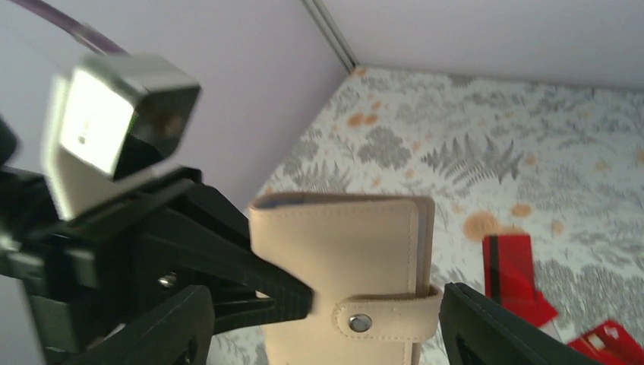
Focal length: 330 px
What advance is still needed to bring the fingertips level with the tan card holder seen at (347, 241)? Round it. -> around 4 centimetres
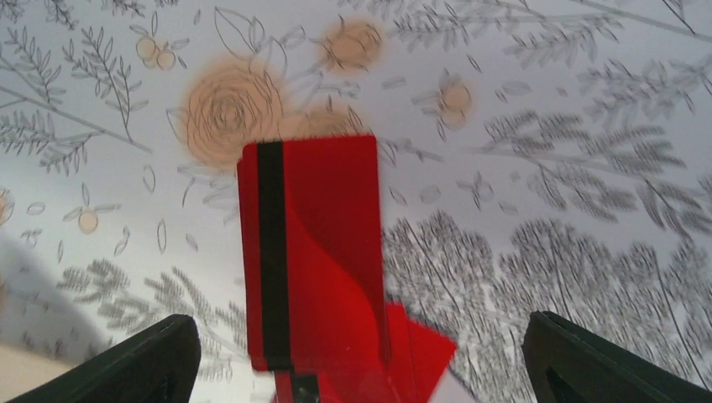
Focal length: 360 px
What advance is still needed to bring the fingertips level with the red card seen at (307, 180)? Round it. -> around 6 centimetres
